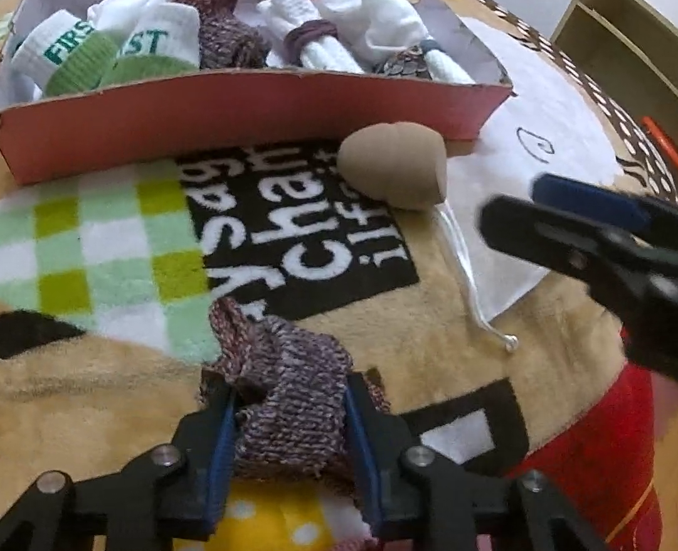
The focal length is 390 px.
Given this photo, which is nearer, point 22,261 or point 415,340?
point 22,261

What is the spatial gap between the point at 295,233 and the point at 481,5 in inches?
25.17

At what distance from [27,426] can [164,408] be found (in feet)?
0.185

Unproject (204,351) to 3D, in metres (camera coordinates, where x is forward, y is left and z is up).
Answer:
(0.132, 0.049, -0.028)

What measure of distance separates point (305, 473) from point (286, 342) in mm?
39

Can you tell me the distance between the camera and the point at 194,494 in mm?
65

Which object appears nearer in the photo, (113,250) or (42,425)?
(42,425)

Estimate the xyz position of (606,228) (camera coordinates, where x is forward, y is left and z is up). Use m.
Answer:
(0.090, -0.078, 0.014)

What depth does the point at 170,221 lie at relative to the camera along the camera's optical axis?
14.2 centimetres

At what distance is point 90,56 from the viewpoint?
0.132m

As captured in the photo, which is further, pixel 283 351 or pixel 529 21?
pixel 529 21

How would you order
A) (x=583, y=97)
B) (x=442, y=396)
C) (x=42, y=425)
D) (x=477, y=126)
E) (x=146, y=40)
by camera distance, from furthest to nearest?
(x=583, y=97) → (x=477, y=126) → (x=442, y=396) → (x=146, y=40) → (x=42, y=425)

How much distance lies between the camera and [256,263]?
148mm

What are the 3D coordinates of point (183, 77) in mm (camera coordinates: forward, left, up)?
(121, 56, 75)

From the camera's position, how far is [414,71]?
194 millimetres

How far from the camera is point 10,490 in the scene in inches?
3.32

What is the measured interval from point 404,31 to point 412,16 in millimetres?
15

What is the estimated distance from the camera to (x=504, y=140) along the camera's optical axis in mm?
253

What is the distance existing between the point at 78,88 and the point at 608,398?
34.7cm

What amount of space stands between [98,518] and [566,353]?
23.2 centimetres

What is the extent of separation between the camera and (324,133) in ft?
0.612

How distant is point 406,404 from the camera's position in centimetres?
15.5

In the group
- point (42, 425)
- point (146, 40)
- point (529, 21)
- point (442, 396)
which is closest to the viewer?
point (42, 425)
